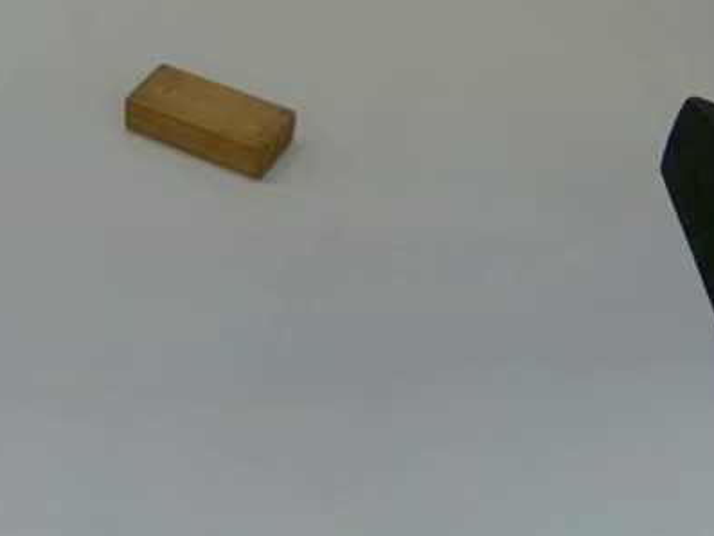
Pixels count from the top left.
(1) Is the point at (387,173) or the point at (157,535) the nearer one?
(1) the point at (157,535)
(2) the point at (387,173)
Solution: (1)
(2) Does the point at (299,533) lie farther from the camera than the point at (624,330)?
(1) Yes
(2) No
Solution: (2)
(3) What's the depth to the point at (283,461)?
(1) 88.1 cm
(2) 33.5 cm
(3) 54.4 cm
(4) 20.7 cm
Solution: (2)
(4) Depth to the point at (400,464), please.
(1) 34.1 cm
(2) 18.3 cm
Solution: (1)
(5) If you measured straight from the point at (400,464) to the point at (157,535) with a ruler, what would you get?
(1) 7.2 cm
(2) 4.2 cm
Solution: (1)
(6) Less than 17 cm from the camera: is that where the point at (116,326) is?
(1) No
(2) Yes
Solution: (1)
